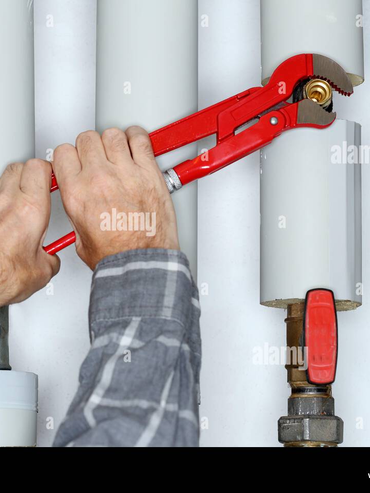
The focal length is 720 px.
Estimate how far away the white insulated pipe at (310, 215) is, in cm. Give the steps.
Endpoints: (340, 119), (339, 311)
Real size ≈ 20.2 cm
Size in the image = √((340 - 339)² + (311 - 119)²) = 192 px
Depth = focal length · real size / size in the image = 720 · 20.2 / 192 = 75.8 cm
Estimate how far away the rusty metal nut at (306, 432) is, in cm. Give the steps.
Endpoints: (277, 430), (343, 430)
Real size ≈ 6.8 cm
Size in the image = 343 - 277 = 66 px
Depth = focal length · real size / size in the image = 720 · 6.8 / 66 = 74.2 cm
